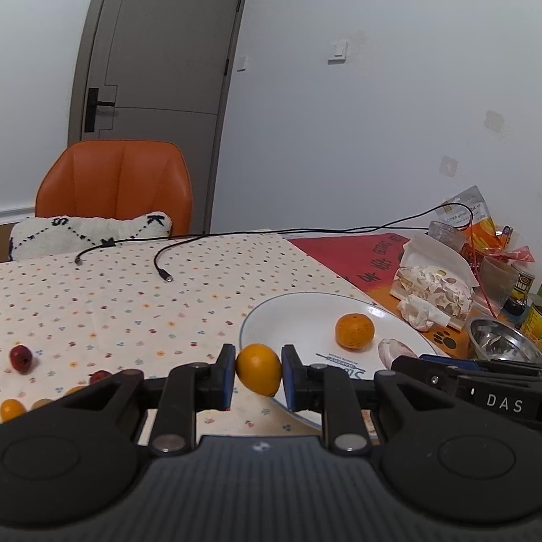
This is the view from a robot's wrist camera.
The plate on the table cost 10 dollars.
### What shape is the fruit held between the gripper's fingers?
Round, slightly oval

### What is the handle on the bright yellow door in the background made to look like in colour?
The door is grey rather than bright yellow, and its handle is black.

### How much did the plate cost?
10 dollars

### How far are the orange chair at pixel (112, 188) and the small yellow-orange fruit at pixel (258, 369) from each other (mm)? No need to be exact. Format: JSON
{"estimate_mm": 872}

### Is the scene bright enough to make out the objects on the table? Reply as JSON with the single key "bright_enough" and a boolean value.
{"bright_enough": true}

